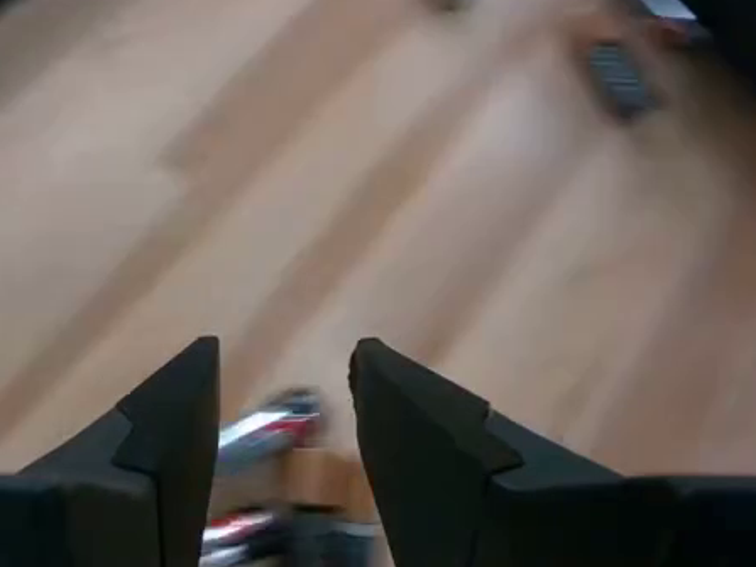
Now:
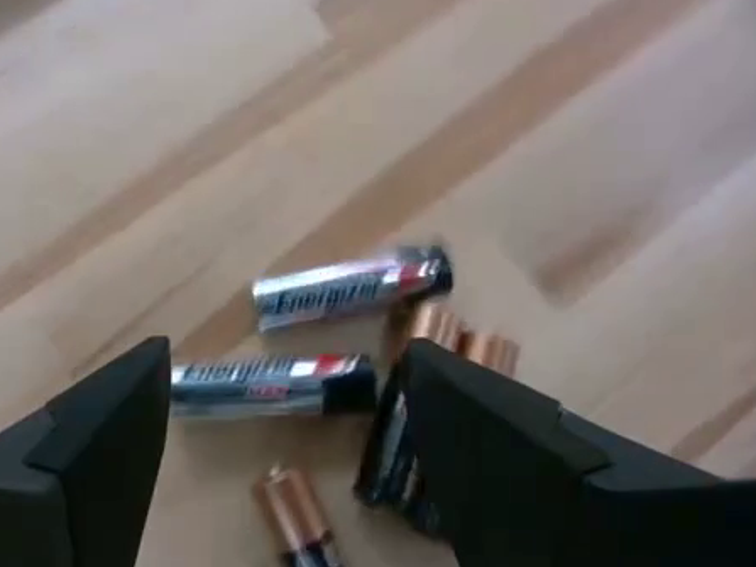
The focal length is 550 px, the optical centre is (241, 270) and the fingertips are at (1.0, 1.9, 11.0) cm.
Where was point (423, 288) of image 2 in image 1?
[300, 431]
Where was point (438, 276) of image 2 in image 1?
[311, 413]
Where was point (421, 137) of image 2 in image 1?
[277, 279]
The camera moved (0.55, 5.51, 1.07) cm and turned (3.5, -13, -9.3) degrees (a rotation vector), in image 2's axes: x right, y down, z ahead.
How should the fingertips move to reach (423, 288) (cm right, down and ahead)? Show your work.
In image 1: (300, 431)
Lens distortion: small
With the camera's turn undone = (300, 431) rotated by (-3.5, 13, 9.3) degrees = (402, 495)
Shift in y = 495 - 288 = 207 px
Pixels from centre = 495 - 270 = 225 px
Depth = (focal length · move down - pixels from centre · move ahead) / shift = (550 · 5.51 - 225 · 1.07) / 207 = (3030.5 - 240.75) / 207 = 2789.75 / 207 = 13.5 cm
Right of the camera = (x - centre x) · depth / focal length = (423 - 241) · 13.5 / 550 = 4.5 cm
Down from the camera = (y - centre y) · depth / focal length = (288 - 270) · 13.5 / 550 = 0.4 cm
From the fingertips = (right, down, depth) - fingertips = (4.5, 0.4, 13.5) - (1.0, 1.9, 11.0) = (3.5, -1.5, 2.5) cm
Would the fingertips close on that exact spot? no
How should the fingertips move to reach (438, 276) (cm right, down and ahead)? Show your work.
In image 1: (311, 413)
Lens distortion: small
With the camera's turn undone = (311, 413) rotated by (-3.5, 13, 9.3) degrees = (417, 479)
Shift in y = 479 - 276 = 203 px
Pixels from centre = 479 - 270 = 209 px
Depth = (focal length · move down - pixels from centre · move ahead) / shift = (550 · 5.51 - 209 · 1.07) / 203 = (3030.5 - 223.63) / 203 = 2806.87 / 203 = 13.8 cm
Right of the camera = (x - centre x) · depth / focal length = (438 - 241) · 13.8 / 550 = 4.9 cm
Down from the camera = (y - centre y) · depth / focal length = (276 - 270) · 13.8 / 550 = 0.2 cm
From the fingertips = (right, down, depth) - fingertips = (4.9, 0.2, 13.8) - (1.0, 1.9, 11.0) = (3.9, -1.7, 2.8) cm
Would the fingertips close on that exact spot? no
